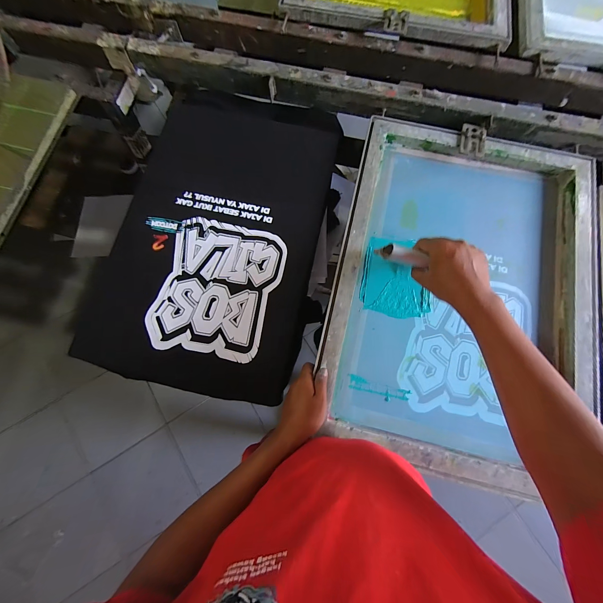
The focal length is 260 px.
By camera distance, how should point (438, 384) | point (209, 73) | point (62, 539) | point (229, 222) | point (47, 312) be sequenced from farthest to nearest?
1. point (47, 312)
2. point (62, 539)
3. point (209, 73)
4. point (229, 222)
5. point (438, 384)

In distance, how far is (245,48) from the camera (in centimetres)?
64.8

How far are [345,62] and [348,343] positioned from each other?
26.08 inches

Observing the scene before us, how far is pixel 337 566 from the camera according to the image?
0.212 meters

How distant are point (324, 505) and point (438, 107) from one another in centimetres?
73.8

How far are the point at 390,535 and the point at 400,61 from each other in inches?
33.98

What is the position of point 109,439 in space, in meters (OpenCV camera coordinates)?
(-0.970, 0.699, 1.334)

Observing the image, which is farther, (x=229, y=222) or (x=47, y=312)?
(x=47, y=312)

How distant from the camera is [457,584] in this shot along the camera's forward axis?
0.204 m

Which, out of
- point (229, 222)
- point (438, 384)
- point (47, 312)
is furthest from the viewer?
point (47, 312)

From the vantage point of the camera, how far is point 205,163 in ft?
1.926

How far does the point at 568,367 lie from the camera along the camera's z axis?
18.15 inches

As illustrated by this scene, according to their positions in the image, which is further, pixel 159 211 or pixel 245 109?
pixel 245 109

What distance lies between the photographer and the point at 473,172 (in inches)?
22.54

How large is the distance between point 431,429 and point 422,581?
0.948 ft

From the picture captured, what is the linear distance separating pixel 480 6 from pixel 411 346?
0.844 metres

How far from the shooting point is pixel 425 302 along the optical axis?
0.508 m

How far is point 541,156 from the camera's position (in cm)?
54.4

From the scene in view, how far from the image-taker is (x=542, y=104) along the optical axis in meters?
0.629

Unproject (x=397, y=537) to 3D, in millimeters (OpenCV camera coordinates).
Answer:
(88, 215, 240)

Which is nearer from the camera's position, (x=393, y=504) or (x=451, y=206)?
(x=393, y=504)

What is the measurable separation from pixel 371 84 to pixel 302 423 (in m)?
0.696

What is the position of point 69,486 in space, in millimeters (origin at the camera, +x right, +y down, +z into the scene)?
(-1113, 884, 1262)
